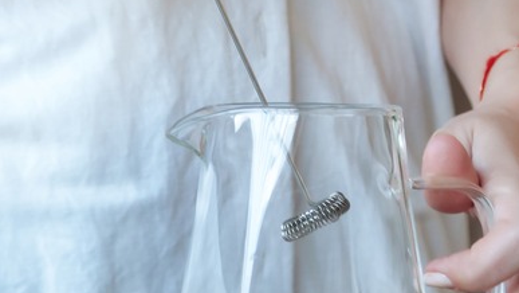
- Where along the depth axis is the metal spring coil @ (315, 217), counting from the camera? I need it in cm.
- 69.5 centimetres
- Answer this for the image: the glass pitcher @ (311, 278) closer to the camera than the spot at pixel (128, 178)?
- yes
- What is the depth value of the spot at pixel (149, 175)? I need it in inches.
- 34.4 inches
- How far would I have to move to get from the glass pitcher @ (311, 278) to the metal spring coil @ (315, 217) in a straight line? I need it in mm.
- 24 millimetres
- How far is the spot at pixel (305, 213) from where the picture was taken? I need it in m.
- 0.697 metres
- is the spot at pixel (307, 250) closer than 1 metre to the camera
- yes
